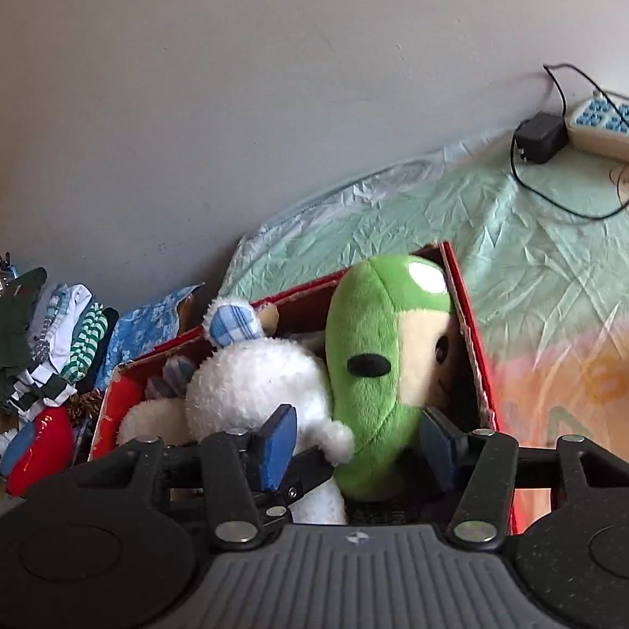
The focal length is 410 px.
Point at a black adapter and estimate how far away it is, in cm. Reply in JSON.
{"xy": [541, 137], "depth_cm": 40.6}
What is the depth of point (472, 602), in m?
0.041
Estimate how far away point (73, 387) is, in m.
0.565
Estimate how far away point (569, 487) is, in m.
0.064
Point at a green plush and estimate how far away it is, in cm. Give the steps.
Pixel: (392, 336)
Endpoints: (330, 381), (452, 372)
Span in the image = √((452 - 330)² + (381 - 372)²) = 122 px
True span ≈ 5.7 cm
Distance from the camera = focal length · true span / span in the image = 410 · 5.7 / 122 = 19.2 cm
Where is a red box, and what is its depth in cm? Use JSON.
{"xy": [304, 307], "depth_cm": 25.8}
